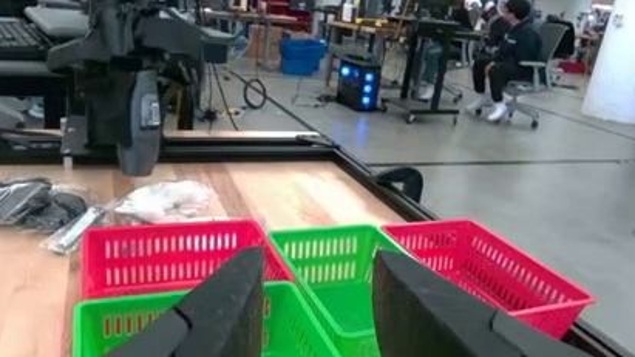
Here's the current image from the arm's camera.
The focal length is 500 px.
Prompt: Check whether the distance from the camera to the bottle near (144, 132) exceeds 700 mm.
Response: No.

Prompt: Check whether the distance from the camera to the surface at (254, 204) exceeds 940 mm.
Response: No.

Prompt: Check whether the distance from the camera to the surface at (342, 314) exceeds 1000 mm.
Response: No.

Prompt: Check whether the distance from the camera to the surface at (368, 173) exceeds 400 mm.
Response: Yes.

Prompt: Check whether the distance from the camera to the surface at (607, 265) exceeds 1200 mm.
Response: Yes.

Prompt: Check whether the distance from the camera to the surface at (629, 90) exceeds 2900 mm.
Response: Yes.

